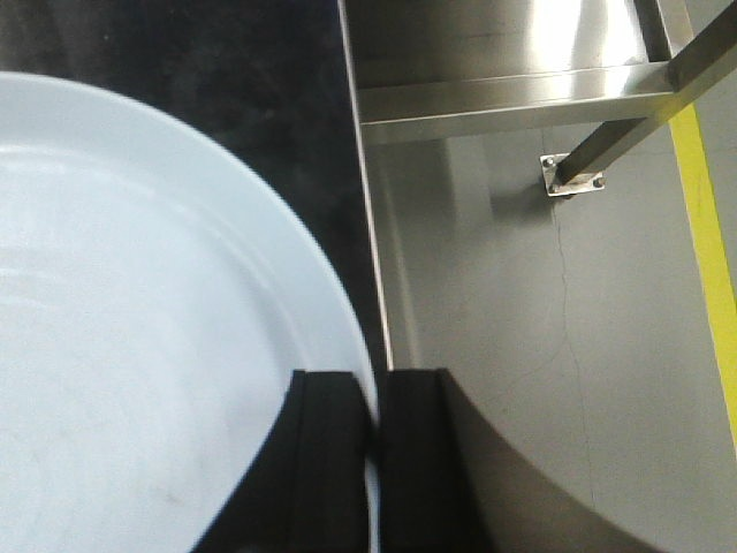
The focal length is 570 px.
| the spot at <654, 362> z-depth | 0.991 m |
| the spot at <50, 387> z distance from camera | 0.150 m |
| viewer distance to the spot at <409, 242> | 1.017 m |
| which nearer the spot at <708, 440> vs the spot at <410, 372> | the spot at <410, 372> |
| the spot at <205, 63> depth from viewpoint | 0.163 m |
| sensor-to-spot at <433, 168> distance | 1.052 m |
